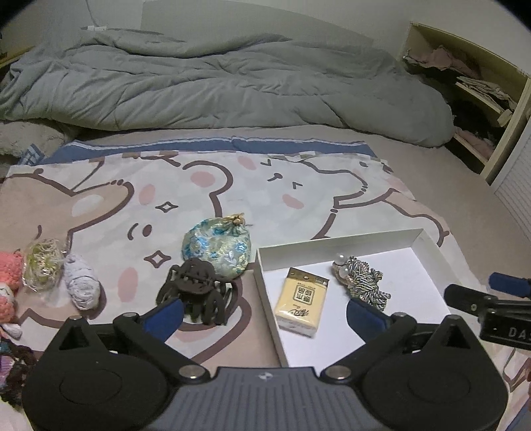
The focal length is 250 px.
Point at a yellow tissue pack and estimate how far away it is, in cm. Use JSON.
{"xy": [300, 306], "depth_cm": 28.0}
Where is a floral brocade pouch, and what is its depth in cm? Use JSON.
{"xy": [217, 249], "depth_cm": 31.7}
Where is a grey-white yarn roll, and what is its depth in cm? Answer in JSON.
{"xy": [81, 282], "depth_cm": 23.2}
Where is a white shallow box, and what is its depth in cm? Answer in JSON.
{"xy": [428, 247], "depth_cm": 38.0}
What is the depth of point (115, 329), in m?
0.081
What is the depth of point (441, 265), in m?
0.354
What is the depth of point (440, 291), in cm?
35.4
